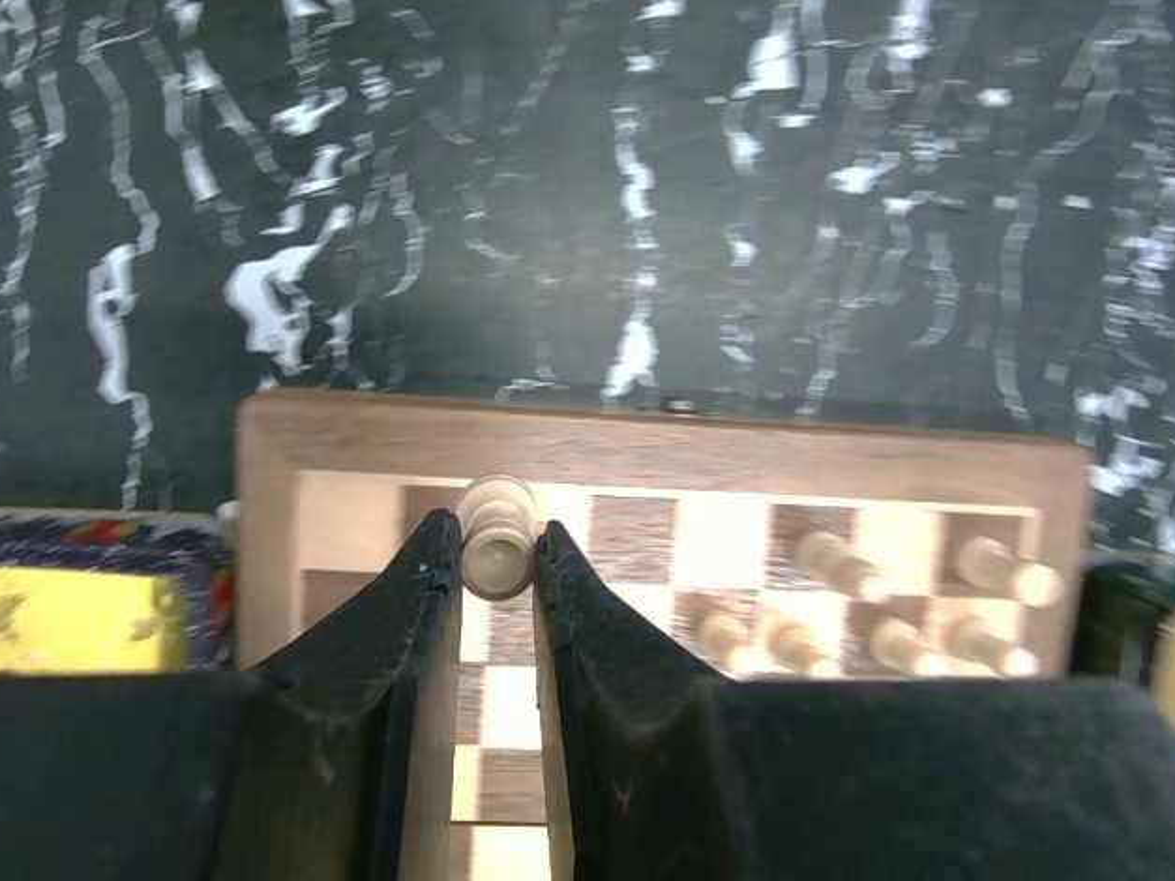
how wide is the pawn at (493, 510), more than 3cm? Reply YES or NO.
NO
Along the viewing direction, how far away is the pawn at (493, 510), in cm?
Close to 14.6cm.
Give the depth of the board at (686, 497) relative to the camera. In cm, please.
I'd estimate 26.7cm.
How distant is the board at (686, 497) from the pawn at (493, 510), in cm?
I'd say 13.6cm.
